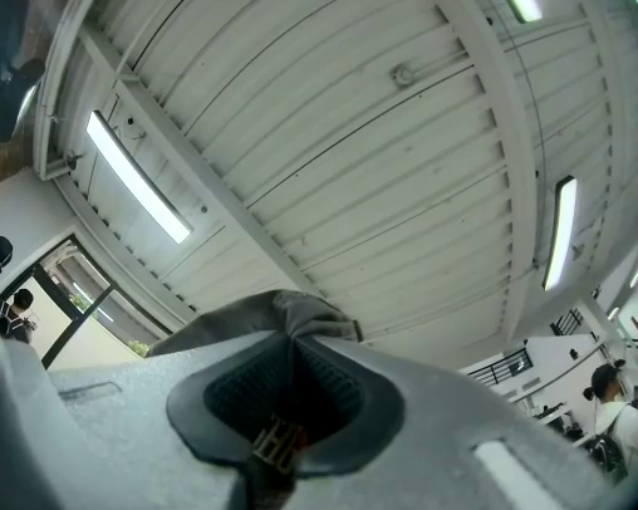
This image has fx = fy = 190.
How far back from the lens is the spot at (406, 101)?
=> Close to 33.6 inches.
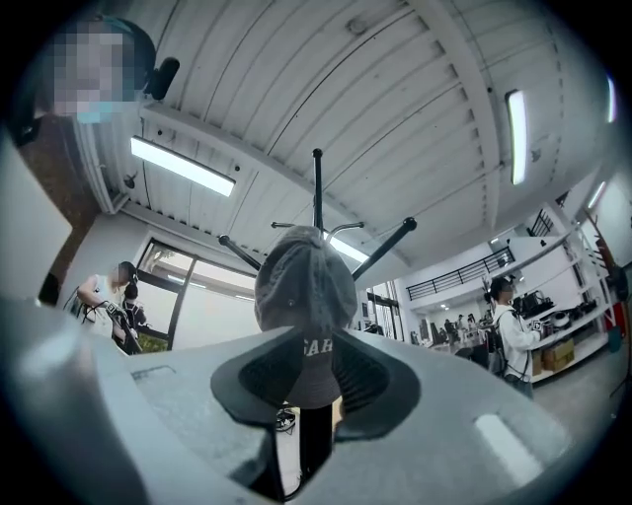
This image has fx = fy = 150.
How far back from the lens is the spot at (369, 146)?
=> Close to 47.1 inches.
